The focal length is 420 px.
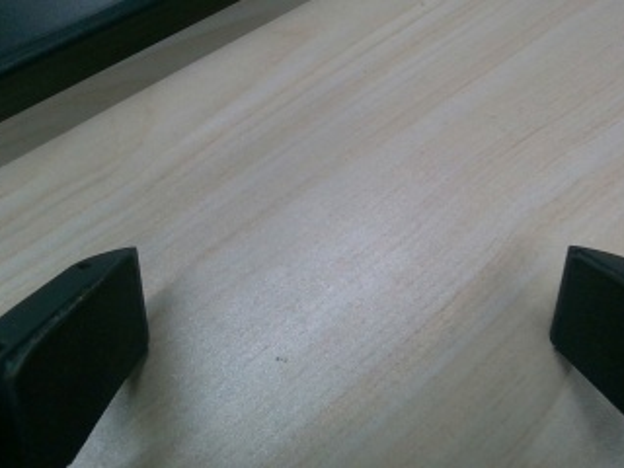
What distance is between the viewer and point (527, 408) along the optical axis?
0.124 meters

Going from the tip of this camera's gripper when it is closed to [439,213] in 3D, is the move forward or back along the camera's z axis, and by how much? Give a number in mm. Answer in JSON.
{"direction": "forward", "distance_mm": 32}

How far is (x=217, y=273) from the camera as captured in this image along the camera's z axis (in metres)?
0.139

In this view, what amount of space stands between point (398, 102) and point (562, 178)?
0.210 feet

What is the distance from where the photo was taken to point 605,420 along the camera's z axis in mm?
111

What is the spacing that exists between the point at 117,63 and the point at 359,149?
0.328ft

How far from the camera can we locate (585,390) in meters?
0.123

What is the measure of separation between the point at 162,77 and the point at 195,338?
101mm

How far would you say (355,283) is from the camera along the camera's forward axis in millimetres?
137

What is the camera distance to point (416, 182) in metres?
0.149

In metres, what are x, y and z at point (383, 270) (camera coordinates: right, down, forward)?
(0.023, 0.012, 0.139)

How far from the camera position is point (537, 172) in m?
0.150

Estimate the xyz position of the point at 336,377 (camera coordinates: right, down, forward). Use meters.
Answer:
(0.007, 0.043, 0.127)

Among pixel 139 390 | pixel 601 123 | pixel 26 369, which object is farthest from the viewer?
pixel 601 123

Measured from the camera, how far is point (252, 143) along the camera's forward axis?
154 mm

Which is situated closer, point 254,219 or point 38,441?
point 38,441

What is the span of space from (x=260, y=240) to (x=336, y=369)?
0.158ft

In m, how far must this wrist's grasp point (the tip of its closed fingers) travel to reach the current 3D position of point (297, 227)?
0.034

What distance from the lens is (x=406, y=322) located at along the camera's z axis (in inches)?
5.24

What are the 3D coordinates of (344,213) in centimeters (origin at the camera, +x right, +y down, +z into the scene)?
(1.1, -0.7, 14.5)

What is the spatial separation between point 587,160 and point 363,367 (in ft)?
0.357

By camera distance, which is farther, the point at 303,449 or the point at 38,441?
the point at 303,449

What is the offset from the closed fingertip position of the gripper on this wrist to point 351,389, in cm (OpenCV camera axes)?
(0.4, 3.9, 1.3)

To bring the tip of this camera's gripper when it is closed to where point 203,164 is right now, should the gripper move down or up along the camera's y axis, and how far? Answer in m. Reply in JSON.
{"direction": "up", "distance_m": 0.032}

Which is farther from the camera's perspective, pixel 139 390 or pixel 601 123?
pixel 601 123

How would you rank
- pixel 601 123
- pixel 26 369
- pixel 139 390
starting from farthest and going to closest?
pixel 601 123, pixel 139 390, pixel 26 369
